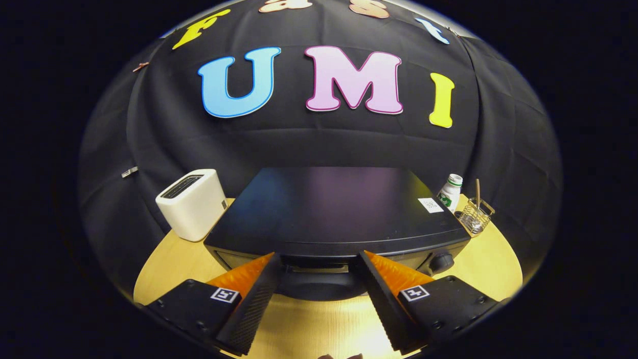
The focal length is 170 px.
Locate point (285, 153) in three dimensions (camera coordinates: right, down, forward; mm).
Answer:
(-123, -111, 601)

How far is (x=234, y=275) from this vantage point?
0.09 metres

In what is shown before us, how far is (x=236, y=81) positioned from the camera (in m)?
0.45

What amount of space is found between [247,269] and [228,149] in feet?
1.98

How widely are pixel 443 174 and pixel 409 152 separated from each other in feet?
0.90

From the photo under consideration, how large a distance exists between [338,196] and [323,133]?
40.3 centimetres

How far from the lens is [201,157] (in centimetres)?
57.8

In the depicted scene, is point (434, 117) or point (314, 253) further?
point (434, 117)

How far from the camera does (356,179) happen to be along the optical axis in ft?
0.92

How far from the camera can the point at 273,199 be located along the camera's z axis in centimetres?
22.6

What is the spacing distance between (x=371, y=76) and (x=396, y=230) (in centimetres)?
58.9

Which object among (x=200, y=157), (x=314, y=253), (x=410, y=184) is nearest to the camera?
(x=314, y=253)

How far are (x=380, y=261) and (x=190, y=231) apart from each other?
44.5 cm

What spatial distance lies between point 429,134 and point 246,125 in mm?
736

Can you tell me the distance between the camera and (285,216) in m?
0.19

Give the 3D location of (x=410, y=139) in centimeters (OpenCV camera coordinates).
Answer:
(37.0, -18.9, 59.5)

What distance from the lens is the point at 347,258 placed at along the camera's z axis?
13.6 centimetres

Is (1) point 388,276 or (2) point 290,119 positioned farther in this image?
(2) point 290,119

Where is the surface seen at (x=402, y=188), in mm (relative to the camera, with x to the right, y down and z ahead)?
(134, 15, 247)

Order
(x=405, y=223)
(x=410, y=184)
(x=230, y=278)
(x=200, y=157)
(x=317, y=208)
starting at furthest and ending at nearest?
(x=200, y=157) → (x=410, y=184) → (x=317, y=208) → (x=405, y=223) → (x=230, y=278)

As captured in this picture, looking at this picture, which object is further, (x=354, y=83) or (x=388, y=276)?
(x=354, y=83)

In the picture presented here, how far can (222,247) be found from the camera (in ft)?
0.47

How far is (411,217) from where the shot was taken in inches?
7.10
